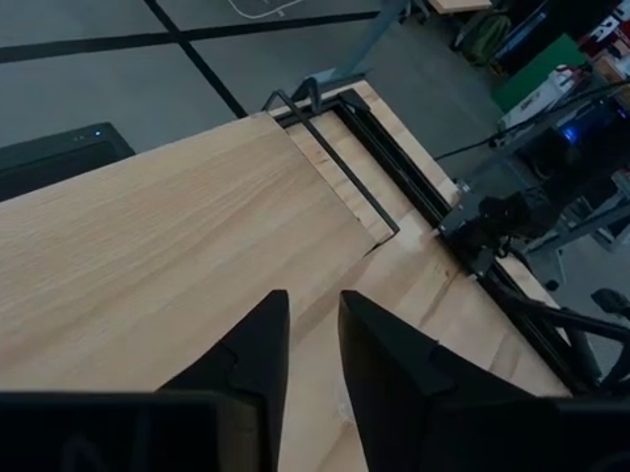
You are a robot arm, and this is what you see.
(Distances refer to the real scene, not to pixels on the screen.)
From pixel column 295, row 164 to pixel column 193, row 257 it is 7.0 in.
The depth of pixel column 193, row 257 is 13.4 in.
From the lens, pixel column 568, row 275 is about 115.3 in away.
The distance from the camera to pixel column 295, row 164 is 18.5 in.
